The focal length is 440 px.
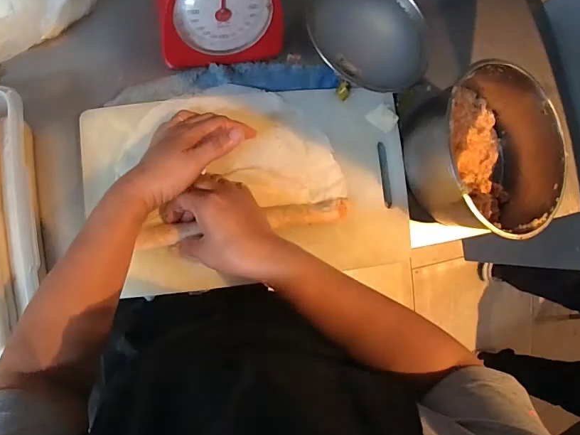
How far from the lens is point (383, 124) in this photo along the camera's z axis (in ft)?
1.65

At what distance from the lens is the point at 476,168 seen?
0.56 meters

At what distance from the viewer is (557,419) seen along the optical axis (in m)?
1.09

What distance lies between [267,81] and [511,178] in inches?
14.45

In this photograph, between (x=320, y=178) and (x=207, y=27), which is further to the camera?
(x=320, y=178)

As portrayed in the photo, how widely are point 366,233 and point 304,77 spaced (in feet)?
0.65

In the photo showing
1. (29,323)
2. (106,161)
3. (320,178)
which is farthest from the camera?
(320,178)

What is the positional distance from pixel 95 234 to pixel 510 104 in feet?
1.72

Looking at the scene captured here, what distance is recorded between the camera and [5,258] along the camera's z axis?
1.147 ft

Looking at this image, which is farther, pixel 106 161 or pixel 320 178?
pixel 320 178

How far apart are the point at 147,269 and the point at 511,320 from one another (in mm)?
1509

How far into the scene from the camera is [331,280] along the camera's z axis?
1.236 ft

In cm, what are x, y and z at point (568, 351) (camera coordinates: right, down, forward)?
(122.7, 55.4, 153.3)

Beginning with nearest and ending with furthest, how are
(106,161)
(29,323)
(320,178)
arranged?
(29,323)
(106,161)
(320,178)

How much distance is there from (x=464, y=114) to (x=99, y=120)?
0.44 m

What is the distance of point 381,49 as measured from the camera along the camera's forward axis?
1.622ft

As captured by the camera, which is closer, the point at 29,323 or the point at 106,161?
the point at 29,323

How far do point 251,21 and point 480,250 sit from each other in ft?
2.57

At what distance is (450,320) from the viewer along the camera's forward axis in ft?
4.88

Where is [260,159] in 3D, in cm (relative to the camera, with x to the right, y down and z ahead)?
(-3.2, -6.4, 47.7)

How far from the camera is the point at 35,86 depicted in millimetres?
442

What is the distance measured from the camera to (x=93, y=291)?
31.5 cm

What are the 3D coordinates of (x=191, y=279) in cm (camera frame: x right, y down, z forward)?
(-10.6, 6.8, 46.2)
